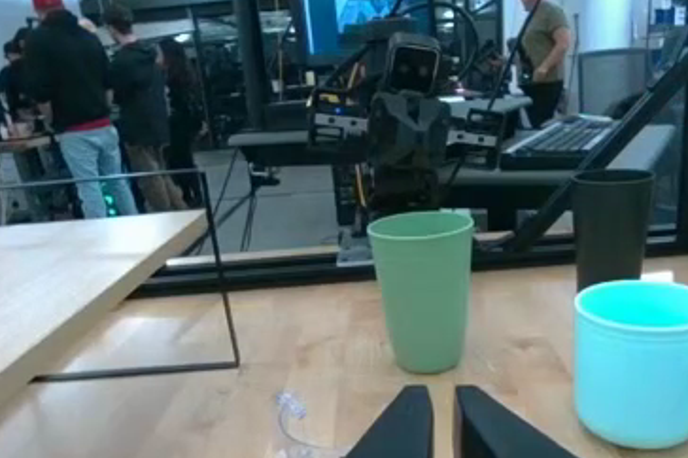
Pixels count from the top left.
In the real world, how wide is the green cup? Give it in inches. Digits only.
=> 2.7
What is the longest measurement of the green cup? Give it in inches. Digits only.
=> 5.4
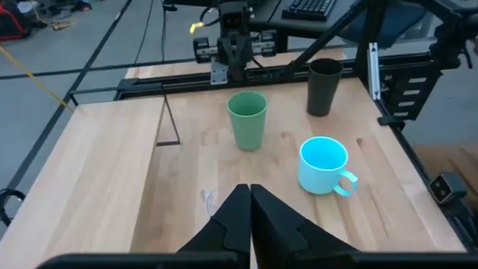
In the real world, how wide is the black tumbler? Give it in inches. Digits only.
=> 2.5
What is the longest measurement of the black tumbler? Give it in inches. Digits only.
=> 5.5
